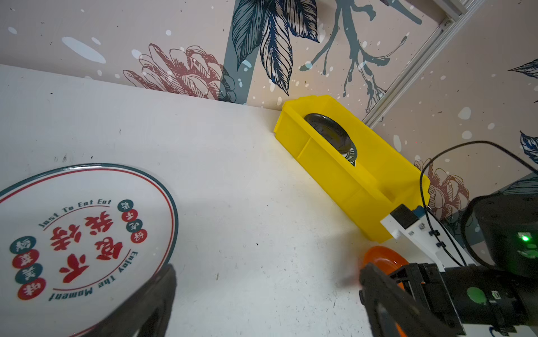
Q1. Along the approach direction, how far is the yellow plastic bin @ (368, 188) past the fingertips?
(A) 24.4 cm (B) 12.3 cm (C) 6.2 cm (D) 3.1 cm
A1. A

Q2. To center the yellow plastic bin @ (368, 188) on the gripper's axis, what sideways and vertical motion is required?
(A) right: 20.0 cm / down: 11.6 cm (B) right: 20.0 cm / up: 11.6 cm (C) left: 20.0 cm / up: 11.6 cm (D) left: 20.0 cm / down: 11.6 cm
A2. A

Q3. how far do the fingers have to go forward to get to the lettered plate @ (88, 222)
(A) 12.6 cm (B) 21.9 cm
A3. A

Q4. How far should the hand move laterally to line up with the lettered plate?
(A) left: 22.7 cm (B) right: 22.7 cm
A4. A

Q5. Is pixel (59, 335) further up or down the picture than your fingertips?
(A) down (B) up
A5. A

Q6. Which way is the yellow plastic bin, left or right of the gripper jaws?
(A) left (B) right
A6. B

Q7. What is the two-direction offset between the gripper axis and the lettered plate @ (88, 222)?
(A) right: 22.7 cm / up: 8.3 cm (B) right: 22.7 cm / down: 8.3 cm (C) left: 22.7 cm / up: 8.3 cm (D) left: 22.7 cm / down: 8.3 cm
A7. D

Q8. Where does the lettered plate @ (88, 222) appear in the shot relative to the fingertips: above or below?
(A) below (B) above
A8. B

